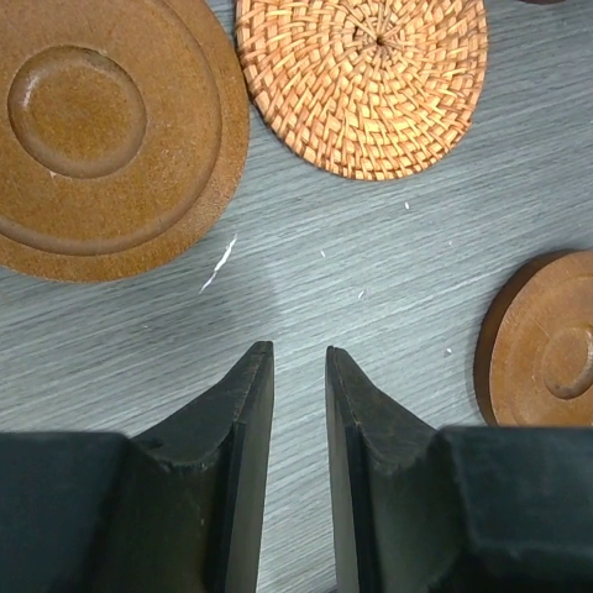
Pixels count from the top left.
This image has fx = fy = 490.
I need to line up with the large brown coaster at <79, 129>. How far sideways?
Answer:
left: 0.071 m
The woven coaster at <368, 85> right of the gripper?
Answer:
yes
Is the smaller-looking wooden coaster at <568, 334> sitting left or right of the fingertips?
Answer:
right
How far must the end effector move forward until its tips are level with the woven coaster at <368, 85>?
Answer:
0.100 m
